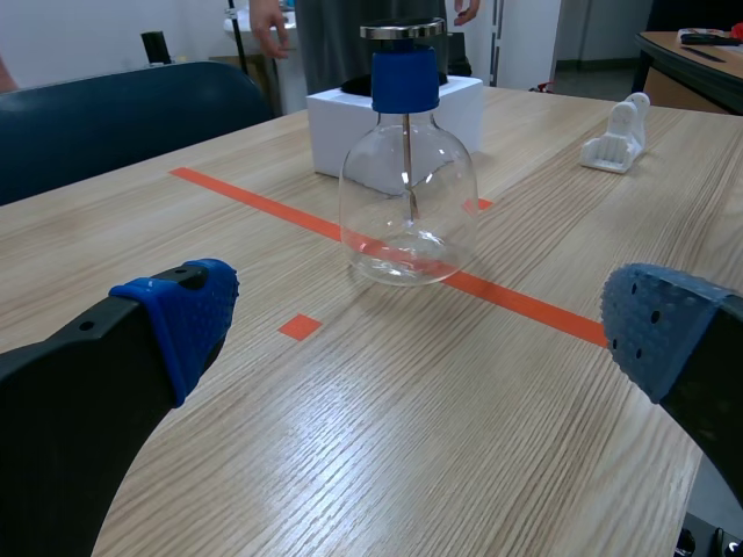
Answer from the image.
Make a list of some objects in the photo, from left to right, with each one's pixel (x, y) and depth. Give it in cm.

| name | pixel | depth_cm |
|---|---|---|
| dark blue chair | [55, 136] | 55.9 |
| white box | [338, 120] | 43.4 |
| clear glass bottle | [409, 196] | 27.5 |
| white plastic part | [625, 139] | 45.7 |

